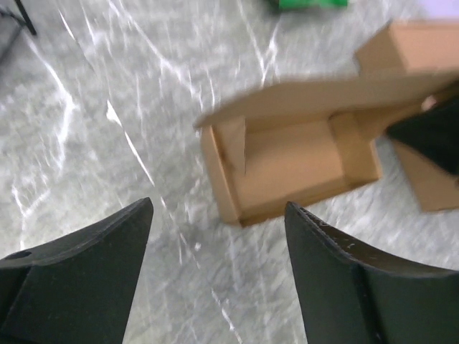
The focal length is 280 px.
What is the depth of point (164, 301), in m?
0.260
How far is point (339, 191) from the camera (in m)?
0.341
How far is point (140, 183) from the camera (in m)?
0.280
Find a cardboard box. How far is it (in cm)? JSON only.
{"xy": [294, 141], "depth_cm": 34.8}
